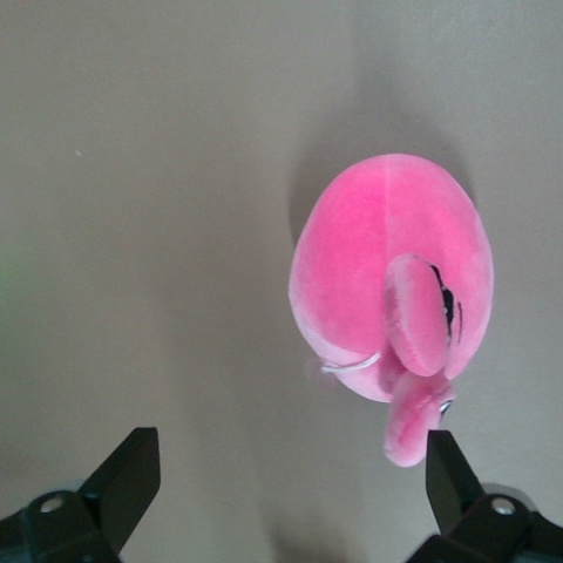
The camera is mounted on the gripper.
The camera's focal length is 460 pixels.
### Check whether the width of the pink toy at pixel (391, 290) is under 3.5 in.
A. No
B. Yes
A. No

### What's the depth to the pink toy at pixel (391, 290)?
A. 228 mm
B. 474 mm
A. 228 mm

